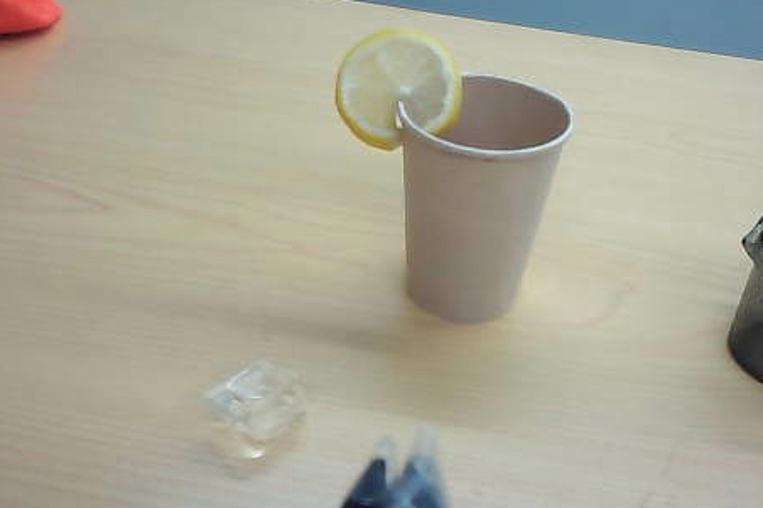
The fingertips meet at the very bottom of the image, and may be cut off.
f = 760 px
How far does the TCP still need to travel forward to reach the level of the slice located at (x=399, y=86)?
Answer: 0.231 meters
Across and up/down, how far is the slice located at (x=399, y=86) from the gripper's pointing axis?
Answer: left 0.022 meters, down 0.038 meters
